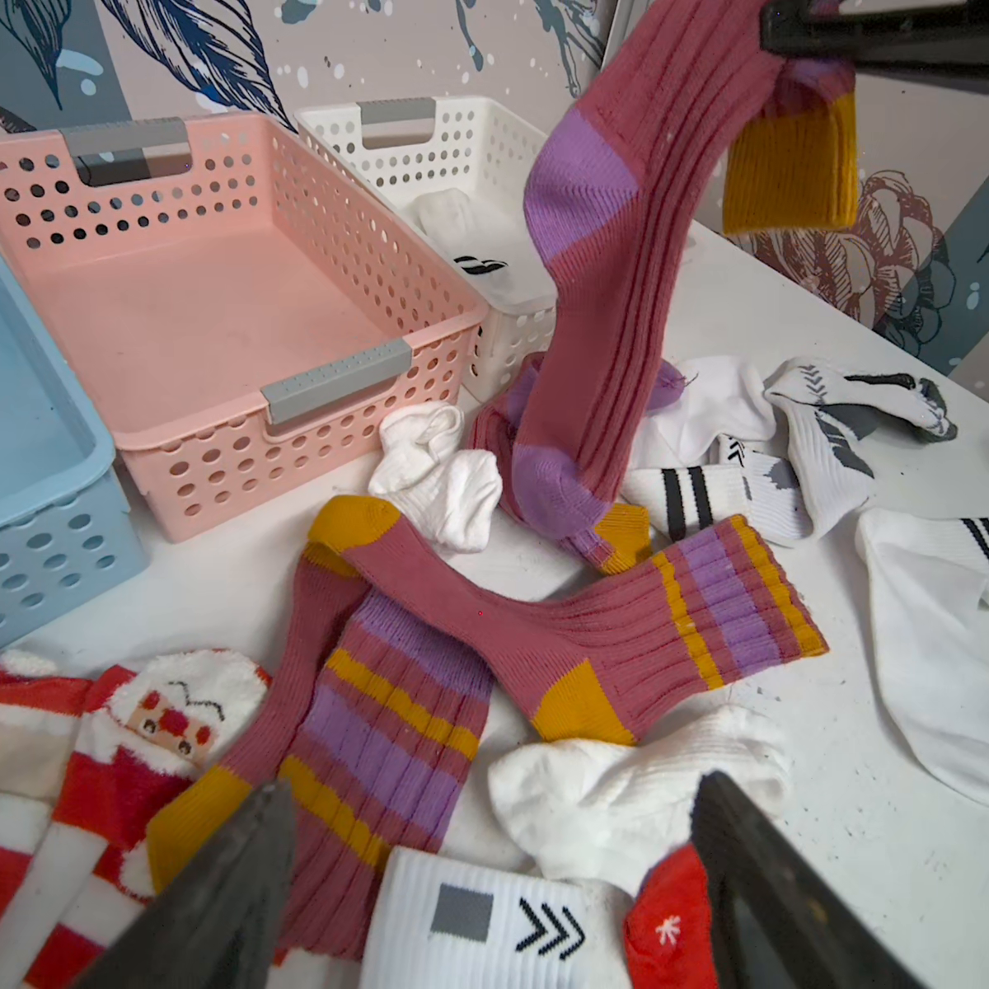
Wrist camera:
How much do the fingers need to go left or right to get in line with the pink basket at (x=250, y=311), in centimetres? About 18 centimetres to the left.
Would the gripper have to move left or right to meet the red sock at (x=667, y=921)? It's right for the red sock at (x=667, y=921).
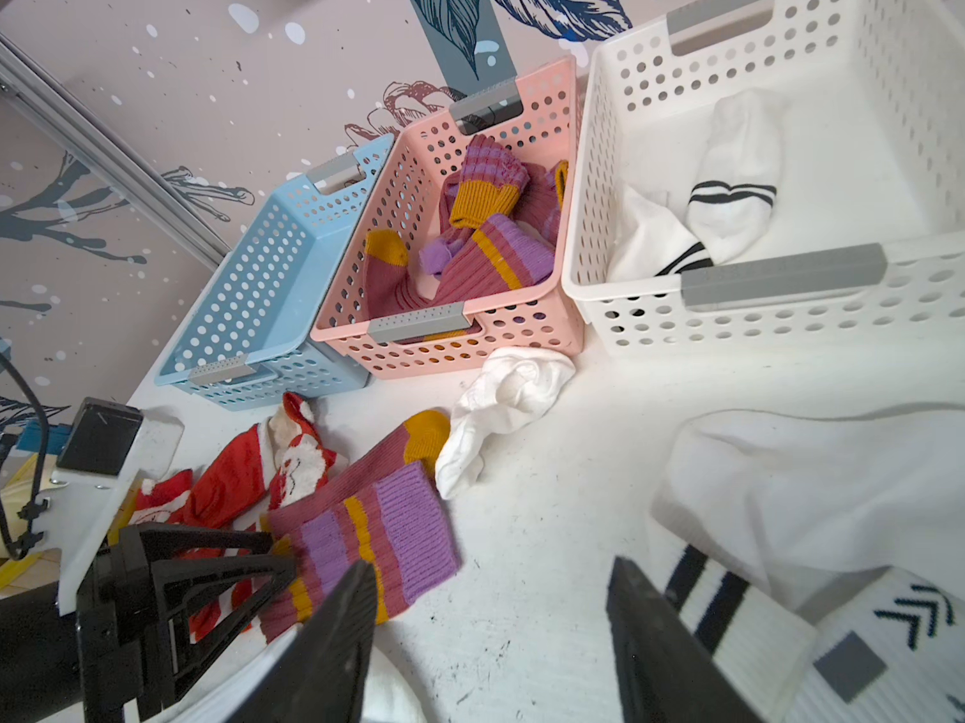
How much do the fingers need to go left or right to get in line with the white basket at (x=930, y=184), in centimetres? About 27 centimetres to the right.
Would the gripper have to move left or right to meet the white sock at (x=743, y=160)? It's right for the white sock at (x=743, y=160).
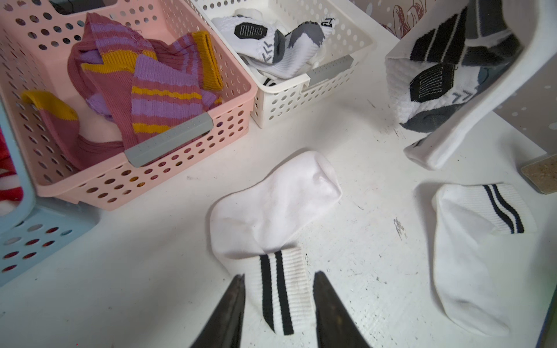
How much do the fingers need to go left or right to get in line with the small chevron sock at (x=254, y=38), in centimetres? About 3 centimetres to the left.
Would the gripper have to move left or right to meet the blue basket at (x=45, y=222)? It's left for the blue basket at (x=45, y=222).
